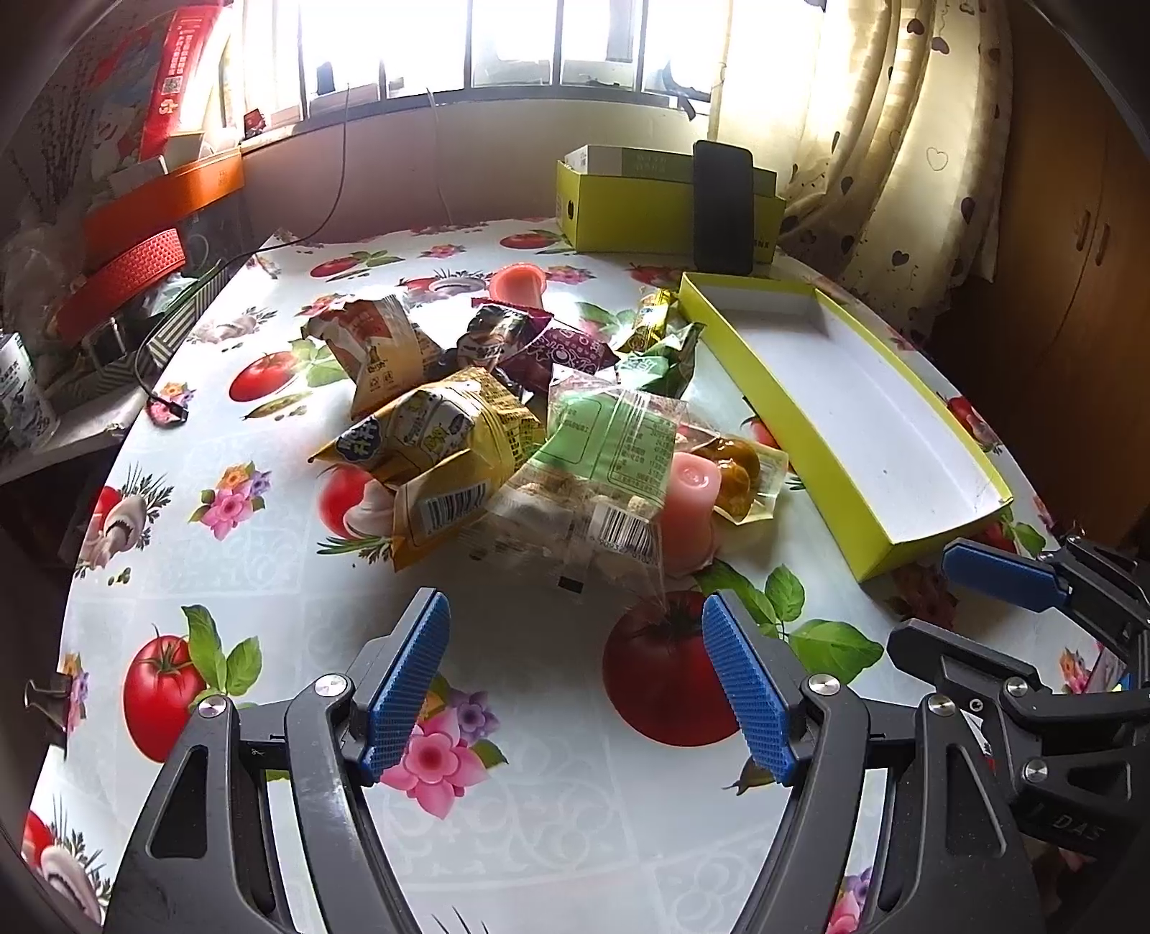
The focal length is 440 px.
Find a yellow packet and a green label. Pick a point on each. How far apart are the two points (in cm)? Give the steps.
Yellow packet: at (449, 442), depth ≈ 17.2 cm
Green label: at (617, 442), depth ≈ 15.7 cm
Offset across the image ≈ 6.5 cm
Depth offset = 17.2 - 15.7 = 1.5 cm
Distance = √(offset across the image² + depth offset²) = √(6.5² + 1.5²) = 6.7 cm
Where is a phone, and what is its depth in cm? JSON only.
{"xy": [724, 169], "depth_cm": 38.4}
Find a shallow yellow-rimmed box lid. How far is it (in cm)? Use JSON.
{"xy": [896, 478], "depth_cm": 22.9}
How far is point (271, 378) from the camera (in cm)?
27.9
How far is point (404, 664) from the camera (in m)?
0.08
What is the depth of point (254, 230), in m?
0.53
